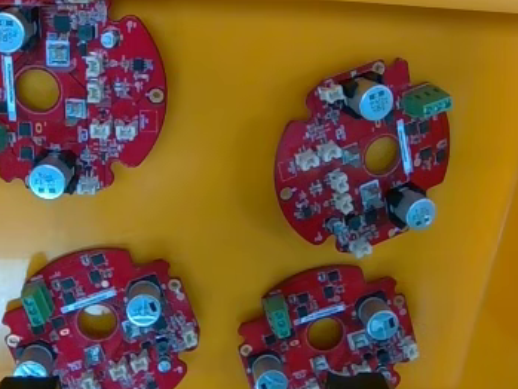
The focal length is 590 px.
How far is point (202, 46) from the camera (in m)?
0.252
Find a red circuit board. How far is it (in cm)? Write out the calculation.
Position in the image: (309, 202)
Edge pixels: (301, 236), (400, 104)
Apparent span = sqrt((400 - 301)^2 + (236 - 104)^2) = 165 px
Real span ≈ 7.6 cm
Distance = focal length * real span / apparent span = 590 * 7.6 / 165 = 27.2 cm
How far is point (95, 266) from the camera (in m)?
0.280
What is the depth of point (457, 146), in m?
0.284
